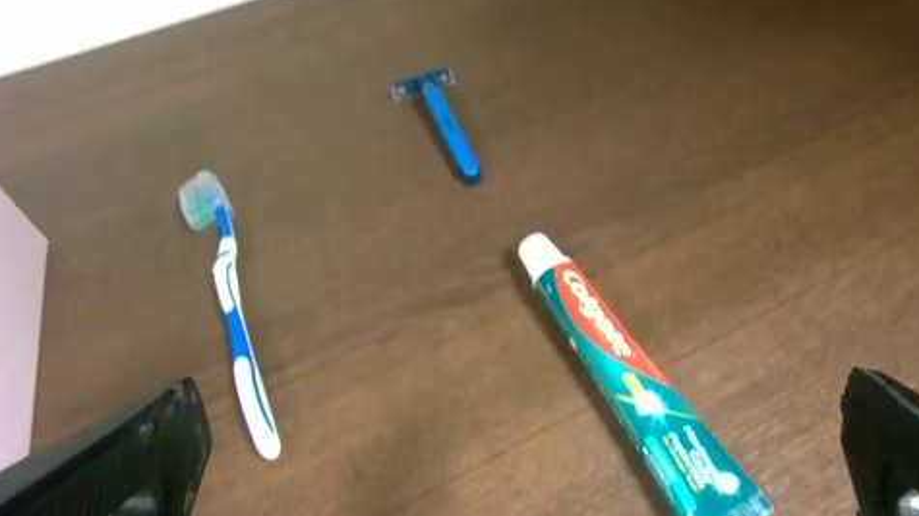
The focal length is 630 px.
Question: In which lateral direction, left or right, does the toothbrush at [204, 196] sit relative to the gripper? Tell me briefly.
Answer: Left, I think.

Question: Side offset from my fingertips to the toothpaste at [718, 503]? Tell me briefly.
Answer: For the toothpaste at [718, 503]: 7.2 centimetres right.

Question: please estimate depth for the toothbrush at [204, 196]
Tell me briefly.
Answer: Looks like 35.3 centimetres.

Question: Robot self-check: advance 3.2 centimetres in gripper direction; still short of the toothpaste at [718, 503]?
Answer: Yes.

